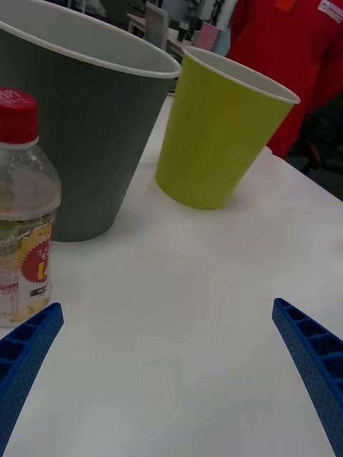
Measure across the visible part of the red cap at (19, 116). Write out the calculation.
True size: about 3.2 cm
Endpoints: (19, 91), (19, 143)
Size in the image = 143 - 91 = 52 px
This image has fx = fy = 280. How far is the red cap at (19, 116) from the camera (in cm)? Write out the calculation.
Distance = focal length * true size / size in the image = 280 * 3.2 / 52 = 17.2 cm
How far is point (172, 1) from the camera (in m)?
3.97
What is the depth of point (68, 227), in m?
0.35
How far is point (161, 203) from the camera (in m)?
0.50
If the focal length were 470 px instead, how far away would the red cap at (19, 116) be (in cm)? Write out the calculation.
Distance = focal length * true size / size in the image = 470 * 3.2 / 52 = 28.9 cm
